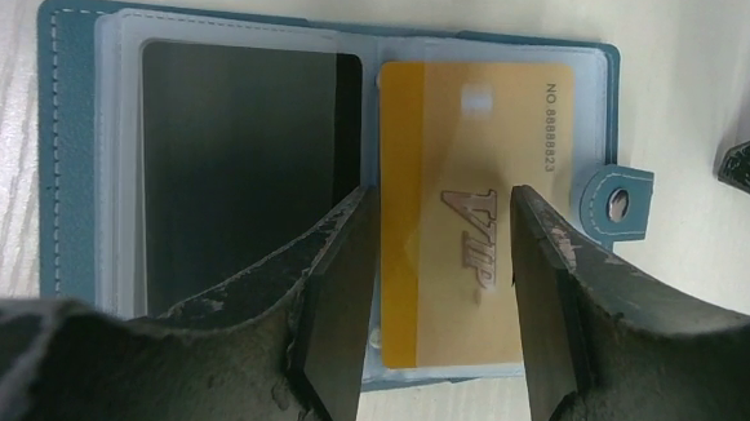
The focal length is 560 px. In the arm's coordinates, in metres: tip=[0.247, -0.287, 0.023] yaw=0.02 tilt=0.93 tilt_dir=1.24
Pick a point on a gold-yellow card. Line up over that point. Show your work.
Gold-yellow card: pixel (476, 118)
Where the gripper would land: (437, 197)
Gap right in the image: about 0.012 m
Gap up in the image: about 0.022 m
Image right, in the arm's axes = (cos(yaw), sin(yaw)) = (cos(0.02), sin(0.02)) = (1.000, 0.020)
Image up, in the arm's axes = (-sin(yaw), cos(yaw)) = (-0.020, 1.000)
Move = gap right * image right + gap up * image up = 0.012 * (1.000, 0.020) + 0.022 * (-0.020, 1.000) = (0.012, 0.022) m
Target = tip + move = (0.247, -0.287) + (0.012, 0.022) = (0.259, -0.265) m
Length of the move = sqrt(0.012^2 + 0.022^2) = 0.025 m
Lined up already (within 0.02 m)? 0.025 >= 0.02, so no
